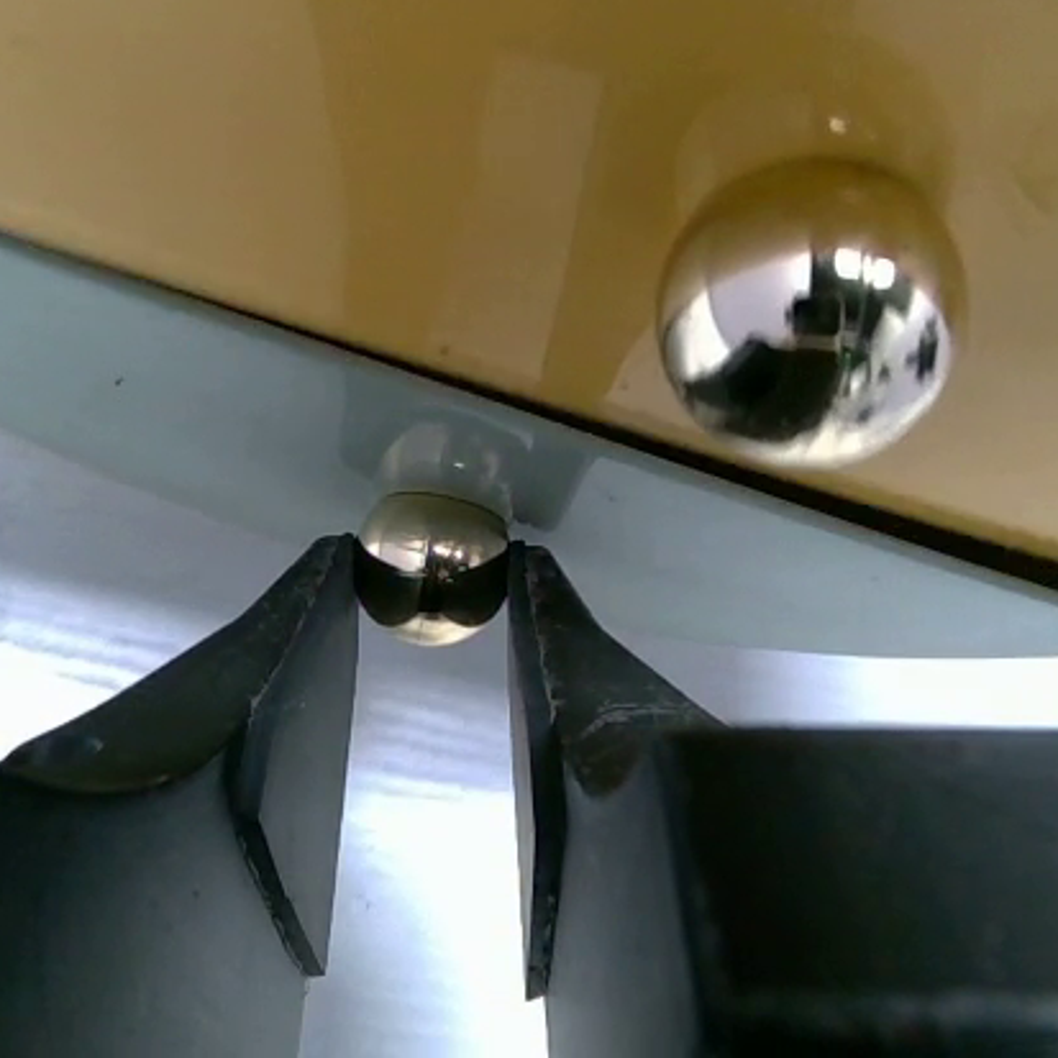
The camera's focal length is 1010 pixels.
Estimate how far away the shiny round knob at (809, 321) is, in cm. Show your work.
True size ≈ 2.3 cm
Endpoints: (809, 160), (809, 464)
Size in the image = 464 − 160 = 304 px
Depth = focal length × true size / size in the image = 1010 × 2.3 / 304 = 7.6 cm
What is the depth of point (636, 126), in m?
0.074
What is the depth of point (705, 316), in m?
0.077
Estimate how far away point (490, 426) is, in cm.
11.7
